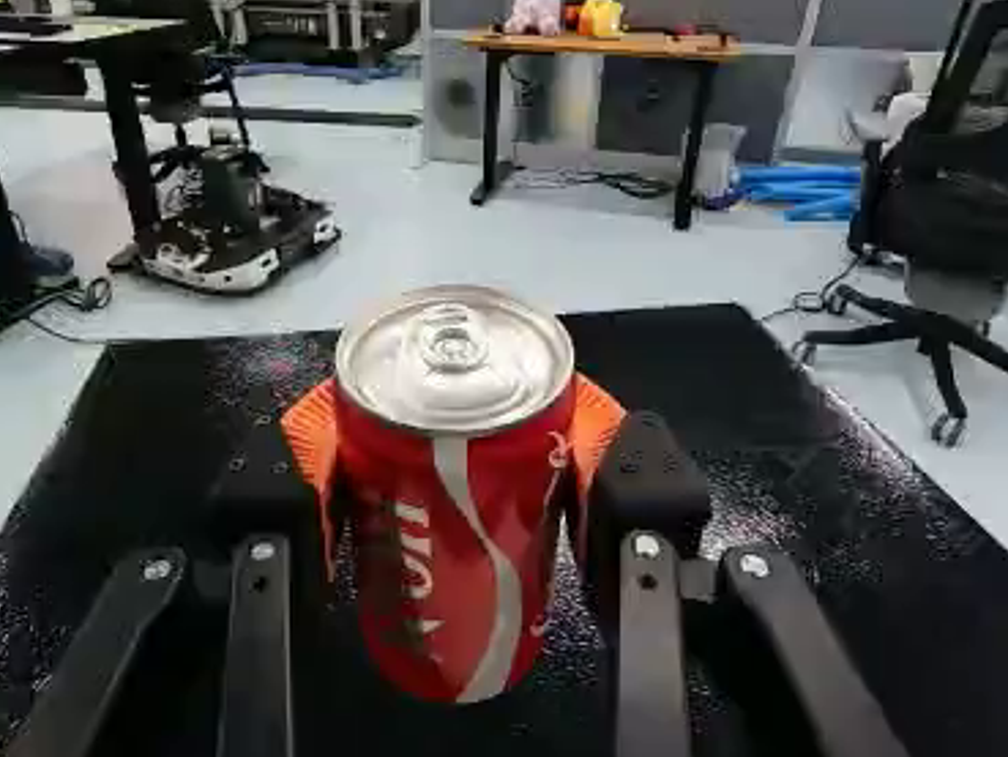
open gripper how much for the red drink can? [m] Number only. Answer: 0.05
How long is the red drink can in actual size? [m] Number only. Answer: 0.11
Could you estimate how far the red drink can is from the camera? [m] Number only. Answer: 0.15
